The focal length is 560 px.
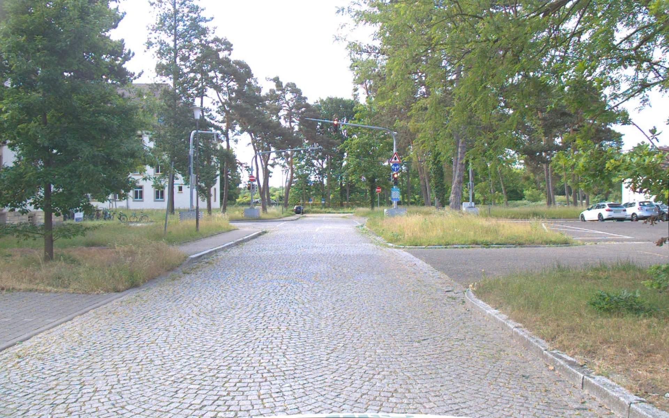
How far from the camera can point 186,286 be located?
1090 cm

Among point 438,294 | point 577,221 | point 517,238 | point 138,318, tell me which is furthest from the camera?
point 577,221

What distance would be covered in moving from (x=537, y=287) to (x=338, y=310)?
114 inches

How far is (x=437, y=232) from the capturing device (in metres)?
20.9

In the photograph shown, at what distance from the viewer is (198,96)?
2182 inches

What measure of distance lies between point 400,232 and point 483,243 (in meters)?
3.82

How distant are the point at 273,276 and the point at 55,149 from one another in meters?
5.59

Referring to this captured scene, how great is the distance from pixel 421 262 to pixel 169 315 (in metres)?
8.56

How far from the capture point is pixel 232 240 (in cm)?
2293

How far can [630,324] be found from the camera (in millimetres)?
6017

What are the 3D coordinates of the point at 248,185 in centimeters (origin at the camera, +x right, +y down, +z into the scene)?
(-918, -196, 5663)

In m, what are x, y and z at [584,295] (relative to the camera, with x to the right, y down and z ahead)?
(3.30, 1.15, 7.58)

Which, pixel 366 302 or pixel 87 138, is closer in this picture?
pixel 366 302

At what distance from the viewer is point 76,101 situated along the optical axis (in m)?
13.6

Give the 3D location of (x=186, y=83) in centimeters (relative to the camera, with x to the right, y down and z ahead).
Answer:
(-1445, -1094, 5289)

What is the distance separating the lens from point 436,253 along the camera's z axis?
17.3 meters

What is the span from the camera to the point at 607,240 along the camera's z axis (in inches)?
886

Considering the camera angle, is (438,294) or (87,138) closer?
(438,294)

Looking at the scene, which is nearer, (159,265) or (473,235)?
(159,265)

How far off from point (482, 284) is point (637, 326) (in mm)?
4010

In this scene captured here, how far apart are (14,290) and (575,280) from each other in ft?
32.5

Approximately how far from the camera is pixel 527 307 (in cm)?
736

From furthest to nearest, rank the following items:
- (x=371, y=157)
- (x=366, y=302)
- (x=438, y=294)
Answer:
(x=371, y=157) → (x=438, y=294) → (x=366, y=302)
